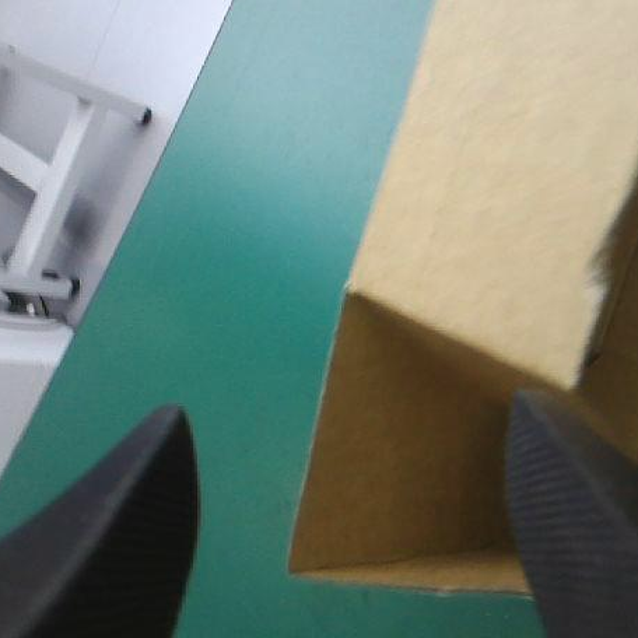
Is the teal-green cover near <213, 315> positioned to the left or right of the gripper in this frame? -> left
Move the end effector until it points at the box near <579, 235> — how far in each direction, sideways and vertical? (in cm) -> 7.7 right / 0.2 up
how far ahead of the gripper tips is the teal-green cover near <213, 315> along its axis
(in cm) Just the number. -> 38.0
